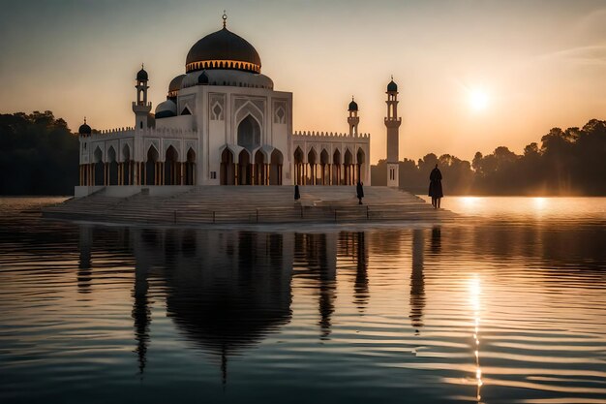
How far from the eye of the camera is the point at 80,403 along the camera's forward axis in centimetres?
561

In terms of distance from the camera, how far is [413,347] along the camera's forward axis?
24.5 ft

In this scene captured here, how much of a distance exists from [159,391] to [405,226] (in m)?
27.0

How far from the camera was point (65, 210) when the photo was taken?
46062mm

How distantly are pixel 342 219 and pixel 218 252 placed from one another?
18696mm

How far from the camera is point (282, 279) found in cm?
1301

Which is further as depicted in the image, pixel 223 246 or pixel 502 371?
pixel 223 246

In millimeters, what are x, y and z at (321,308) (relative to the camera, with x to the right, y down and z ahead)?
(258, 1453, 9914)

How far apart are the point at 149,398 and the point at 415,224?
29.3 meters

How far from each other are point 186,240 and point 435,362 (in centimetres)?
1638

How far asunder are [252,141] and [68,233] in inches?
1055

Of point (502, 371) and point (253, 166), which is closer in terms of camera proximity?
point (502, 371)

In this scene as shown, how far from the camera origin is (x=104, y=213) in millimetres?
40812

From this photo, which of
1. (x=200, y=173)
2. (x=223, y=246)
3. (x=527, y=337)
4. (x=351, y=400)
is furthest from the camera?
(x=200, y=173)

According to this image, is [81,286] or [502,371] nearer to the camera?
[502,371]

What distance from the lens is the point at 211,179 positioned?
50.7 m

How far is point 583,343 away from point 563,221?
3374cm

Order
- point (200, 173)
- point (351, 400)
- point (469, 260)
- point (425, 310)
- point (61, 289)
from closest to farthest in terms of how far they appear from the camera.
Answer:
1. point (351, 400)
2. point (425, 310)
3. point (61, 289)
4. point (469, 260)
5. point (200, 173)

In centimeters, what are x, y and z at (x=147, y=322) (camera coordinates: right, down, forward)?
(-190, 147, 888)

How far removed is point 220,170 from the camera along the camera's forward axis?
172 feet

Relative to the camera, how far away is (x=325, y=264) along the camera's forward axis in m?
15.5

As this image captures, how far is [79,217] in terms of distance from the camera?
4253 centimetres

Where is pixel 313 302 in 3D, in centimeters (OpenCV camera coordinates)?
(15, 144, 1039)
